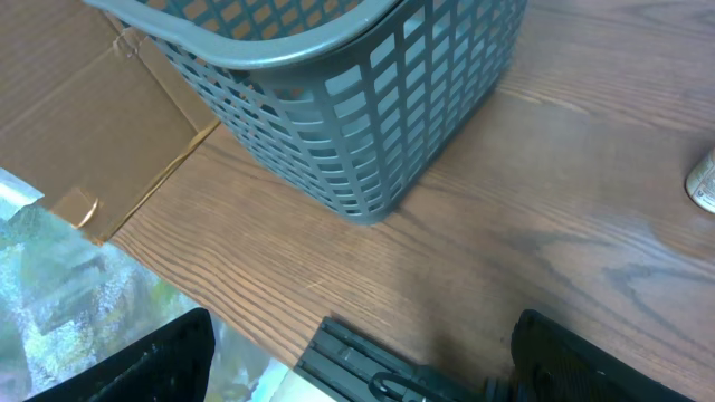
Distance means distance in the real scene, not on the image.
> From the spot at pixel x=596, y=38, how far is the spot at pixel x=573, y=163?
24.9 centimetres
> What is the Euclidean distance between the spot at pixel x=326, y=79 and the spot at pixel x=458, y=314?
26.9 centimetres
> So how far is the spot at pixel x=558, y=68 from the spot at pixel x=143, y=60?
57.7 centimetres
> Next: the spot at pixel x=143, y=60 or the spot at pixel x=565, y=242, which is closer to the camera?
the spot at pixel x=565, y=242
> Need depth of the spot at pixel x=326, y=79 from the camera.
21.8 centimetres
